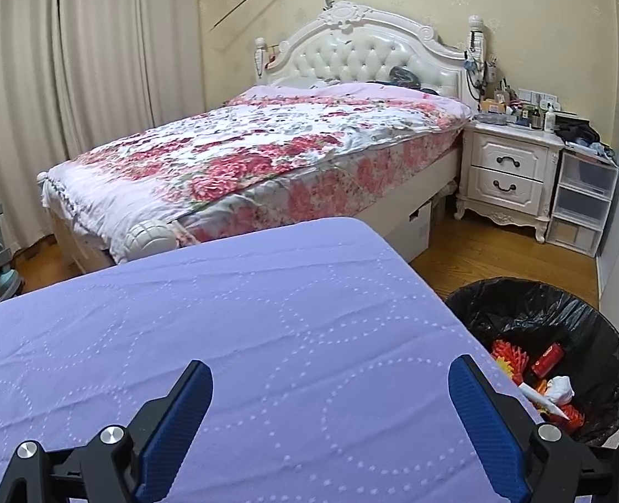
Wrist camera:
| the spot at (38, 241) behind the spot at (433, 466) (depth) | 6.3 ft. |
| the spot at (322, 170) camera distance | 2.7 ft. |
| the spot at (540, 85) range from camera | 4.8 ft. |
| camera depth of the spot at (332, 47) | 7.0 ft. |
| the spot at (84, 332)-the spot at (263, 4) closer to camera | The spot at (84, 332). |
